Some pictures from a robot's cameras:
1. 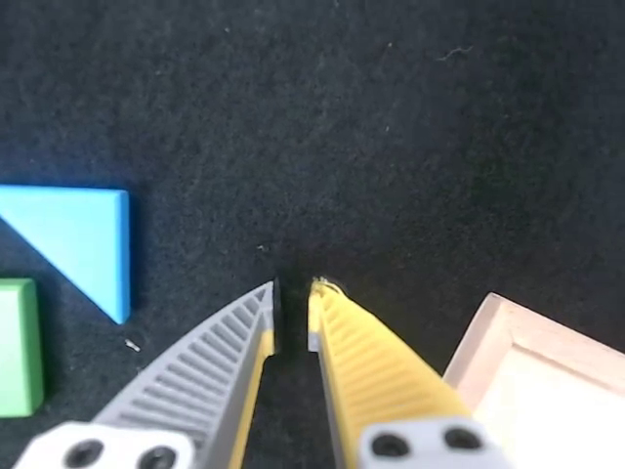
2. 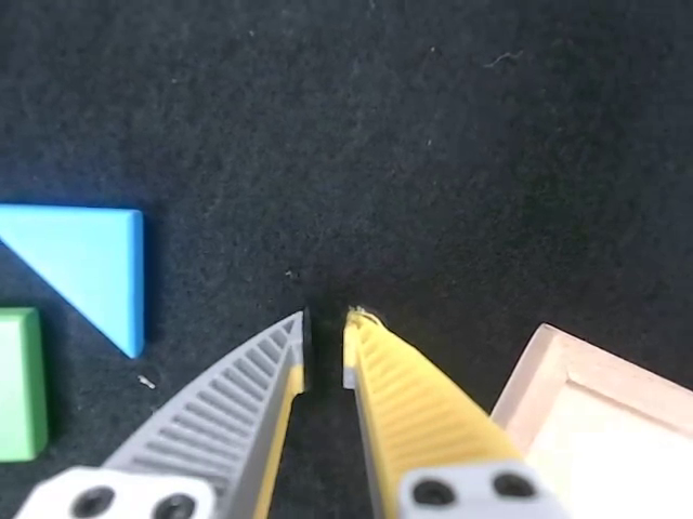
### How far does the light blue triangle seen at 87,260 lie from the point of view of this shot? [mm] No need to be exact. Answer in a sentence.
Its depth is about 110mm.

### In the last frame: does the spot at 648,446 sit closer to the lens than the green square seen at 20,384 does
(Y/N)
N

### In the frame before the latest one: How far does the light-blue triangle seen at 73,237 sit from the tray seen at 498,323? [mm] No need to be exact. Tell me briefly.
Straight line: 116mm.

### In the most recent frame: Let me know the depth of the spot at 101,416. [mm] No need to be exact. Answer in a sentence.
It's 124mm away.

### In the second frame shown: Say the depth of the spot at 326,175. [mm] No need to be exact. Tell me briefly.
About 121mm.

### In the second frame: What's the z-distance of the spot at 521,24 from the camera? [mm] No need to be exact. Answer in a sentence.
The depth is 120mm.

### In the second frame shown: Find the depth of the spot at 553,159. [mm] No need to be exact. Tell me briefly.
Close to 125mm.

